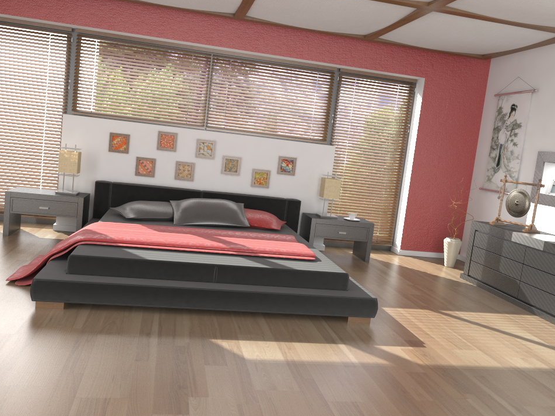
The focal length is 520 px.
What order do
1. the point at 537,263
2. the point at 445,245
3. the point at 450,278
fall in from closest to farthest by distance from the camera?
the point at 537,263
the point at 450,278
the point at 445,245

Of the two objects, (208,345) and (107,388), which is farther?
(208,345)

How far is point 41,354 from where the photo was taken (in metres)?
2.47

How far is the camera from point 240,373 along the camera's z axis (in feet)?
8.28

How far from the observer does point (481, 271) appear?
16.5 feet

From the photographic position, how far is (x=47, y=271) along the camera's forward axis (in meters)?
3.19

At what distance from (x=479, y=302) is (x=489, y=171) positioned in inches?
81.0

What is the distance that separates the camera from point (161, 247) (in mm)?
3609

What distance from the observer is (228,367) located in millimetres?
2582

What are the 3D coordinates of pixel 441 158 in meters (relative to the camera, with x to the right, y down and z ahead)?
(1.96, -0.59, 6.20)

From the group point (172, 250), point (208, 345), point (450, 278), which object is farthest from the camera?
point (450, 278)

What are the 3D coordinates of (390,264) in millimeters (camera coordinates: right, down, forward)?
(1223, 610, 5625)

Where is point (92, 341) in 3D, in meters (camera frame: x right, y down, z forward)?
(-0.97, 0.70, 2.70)

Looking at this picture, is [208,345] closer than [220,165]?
Yes

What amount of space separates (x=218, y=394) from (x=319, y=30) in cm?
417

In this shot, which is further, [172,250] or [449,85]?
[449,85]

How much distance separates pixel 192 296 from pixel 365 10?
284 cm

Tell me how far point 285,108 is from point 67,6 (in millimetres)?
2502

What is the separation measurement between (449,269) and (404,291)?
145cm

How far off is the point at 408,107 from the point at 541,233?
221 cm

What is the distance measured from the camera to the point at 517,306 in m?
4.45

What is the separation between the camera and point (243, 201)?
550 centimetres

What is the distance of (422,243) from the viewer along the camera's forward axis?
630cm
